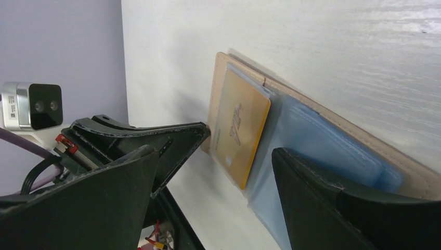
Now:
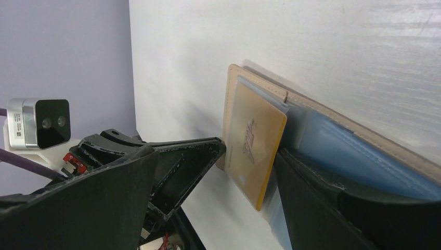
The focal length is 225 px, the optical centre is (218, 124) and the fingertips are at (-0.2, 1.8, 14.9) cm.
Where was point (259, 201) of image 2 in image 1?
[243, 181]
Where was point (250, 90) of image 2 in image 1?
[238, 76]
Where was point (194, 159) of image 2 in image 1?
[179, 142]
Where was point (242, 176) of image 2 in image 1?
[229, 157]
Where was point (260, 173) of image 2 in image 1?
[245, 154]
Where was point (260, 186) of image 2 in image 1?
[245, 166]
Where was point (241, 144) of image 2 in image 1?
[228, 127]
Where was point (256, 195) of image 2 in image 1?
[240, 175]
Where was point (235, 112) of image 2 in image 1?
[223, 97]
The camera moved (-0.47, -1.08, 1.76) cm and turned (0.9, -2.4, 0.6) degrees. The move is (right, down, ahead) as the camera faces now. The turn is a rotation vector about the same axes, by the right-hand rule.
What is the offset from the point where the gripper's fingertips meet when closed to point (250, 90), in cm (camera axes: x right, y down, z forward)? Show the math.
Match in image 1: (238, 76)
Lens distortion: small
Without the rotation = (238, 76) rotated by (-0.9, 2.4, -0.6) degrees = (247, 79)
Disparity in y = 79 - 90 = -11 px
Pixels from centre = 79 - 124 = -45 px
Depth = (focal length × move down - pixels from centre × move ahead) / disparity = (225 × (-1.08) - (-45) × 1.76) / (-11) = (-243 - (-79.2)) / (-11) = -163.8 / (-11) = 14.9 cm
Right of the camera = (x - centre x) × depth / focal length = (250 - 218) × 14.9 / 225 = 2.1 cm
Down from the camera = (y - centre y) × depth / focal length = (90 - 124) × 14.9 / 225 = -2.3 cm
Offset = (right, down, depth) - fingertips = (2.1, -2.3, 14.9) - (-0.2, 1.8, 14.9) = (2.3, -4.1, 0.0) cm
Between the fingers? no
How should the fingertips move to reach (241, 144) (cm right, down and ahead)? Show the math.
Match in image 1: (228, 127)
Lens distortion: small
Without the rotation = (228, 127) rotated by (-0.9, 2.4, -0.6) degrees = (238, 130)
Disparity in y = 130 - 144 = -14 px
Pixels from centre = 130 - 124 = 6 px
Depth = (focal length × move down - pixels from centre × move ahead) / disparity = (225 × (-1.08) - 6 × 1.76) / (-14) = (-243 - 10.56) / (-14) = -253.56 / (-14) = 18.1 cm
Right of the camera = (x - centre x) × depth / focal length = (241 - 218) × 18.1 / 225 = 1.9 cm
Down from the camera = (y - centre y) × depth / focal length = (144 - 124) × 18.1 / 225 = 1.6 cm
Offset = (right, down, depth) - fingertips = (1.9, 1.6, 18.1) - (-0.2, 1.8, 14.9) = (2.1, -0.2, 3.2) cm
Between the fingers? no
